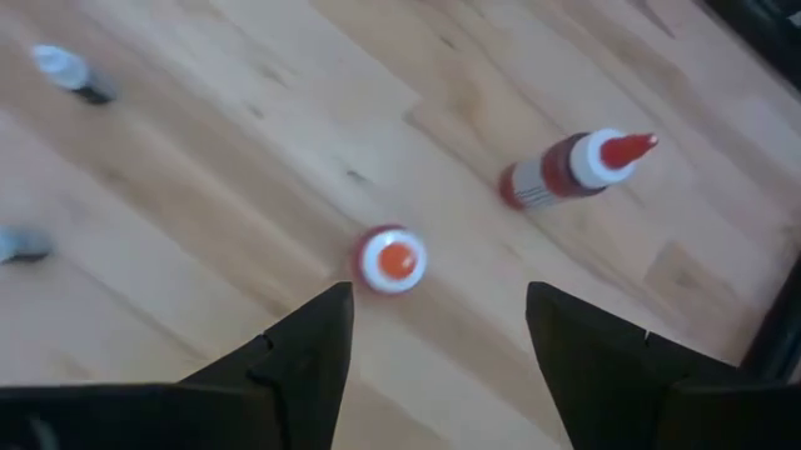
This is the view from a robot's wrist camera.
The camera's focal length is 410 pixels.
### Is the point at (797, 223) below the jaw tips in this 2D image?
no

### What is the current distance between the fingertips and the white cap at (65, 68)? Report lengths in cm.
23.5

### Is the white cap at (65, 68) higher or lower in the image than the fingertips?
higher

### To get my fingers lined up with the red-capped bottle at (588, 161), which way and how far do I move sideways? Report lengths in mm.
right 81

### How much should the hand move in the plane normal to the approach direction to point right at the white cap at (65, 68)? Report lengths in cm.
left 18.7 / up 6.0

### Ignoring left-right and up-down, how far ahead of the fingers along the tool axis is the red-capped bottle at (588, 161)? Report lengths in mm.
102

